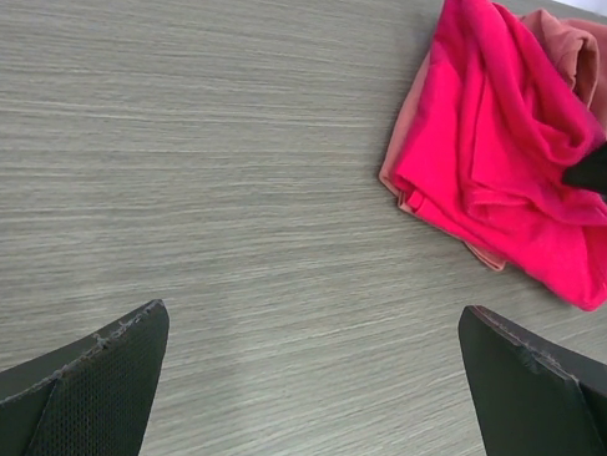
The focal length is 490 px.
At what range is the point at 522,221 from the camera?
40.1 cm

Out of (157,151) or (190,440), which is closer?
(190,440)

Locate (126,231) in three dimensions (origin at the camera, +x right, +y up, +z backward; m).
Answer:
(-0.103, -0.002, -0.291)

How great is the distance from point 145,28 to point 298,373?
256mm

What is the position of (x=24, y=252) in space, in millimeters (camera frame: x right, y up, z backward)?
(-147, -13, -263)

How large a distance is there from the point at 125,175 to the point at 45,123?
52 mm

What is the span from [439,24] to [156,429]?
1.379 feet

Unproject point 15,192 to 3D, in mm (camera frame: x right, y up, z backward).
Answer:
(-156, 19, -273)

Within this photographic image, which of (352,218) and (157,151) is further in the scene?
(352,218)

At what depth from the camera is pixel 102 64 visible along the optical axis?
0.324 meters

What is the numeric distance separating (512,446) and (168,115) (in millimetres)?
291

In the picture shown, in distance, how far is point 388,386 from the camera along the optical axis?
32.7cm

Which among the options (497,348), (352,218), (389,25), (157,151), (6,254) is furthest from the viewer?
(389,25)

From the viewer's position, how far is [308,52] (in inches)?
16.09

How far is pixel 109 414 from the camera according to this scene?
0.107 metres

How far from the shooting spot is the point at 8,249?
0.856ft

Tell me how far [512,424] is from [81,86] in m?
0.307

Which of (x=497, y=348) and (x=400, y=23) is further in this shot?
(x=400, y=23)

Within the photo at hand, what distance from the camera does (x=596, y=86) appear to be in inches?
16.86

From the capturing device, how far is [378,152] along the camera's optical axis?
40.3 centimetres

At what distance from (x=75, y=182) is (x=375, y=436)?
0.241 meters

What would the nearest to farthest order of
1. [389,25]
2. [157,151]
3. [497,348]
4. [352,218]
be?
[497,348] → [157,151] → [352,218] → [389,25]

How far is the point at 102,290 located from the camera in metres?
0.273
